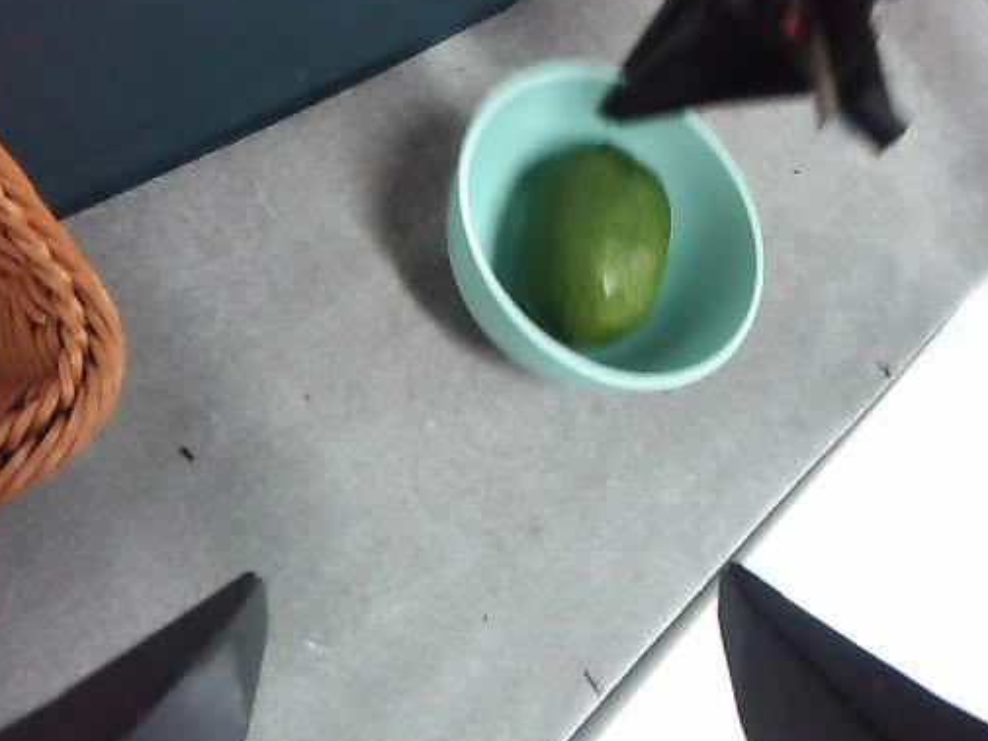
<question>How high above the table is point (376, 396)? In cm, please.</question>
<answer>Approximately 0.0 cm.</answer>
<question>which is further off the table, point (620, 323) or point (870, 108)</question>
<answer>Point (870, 108).</answer>
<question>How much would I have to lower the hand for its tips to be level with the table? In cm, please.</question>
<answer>Approximately 17.4 cm.</answer>
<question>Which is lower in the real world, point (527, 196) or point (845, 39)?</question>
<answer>Point (527, 196).</answer>
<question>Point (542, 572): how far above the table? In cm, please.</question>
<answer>Approximately 0.0 cm.</answer>
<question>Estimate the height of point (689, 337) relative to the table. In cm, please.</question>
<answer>Approximately 3.3 cm.</answer>
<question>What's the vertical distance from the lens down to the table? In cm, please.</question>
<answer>Approximately 28.9 cm.</answer>
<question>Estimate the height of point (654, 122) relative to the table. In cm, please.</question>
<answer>Approximately 5.4 cm.</answer>
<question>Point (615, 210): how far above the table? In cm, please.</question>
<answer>Approximately 5.0 cm.</answer>
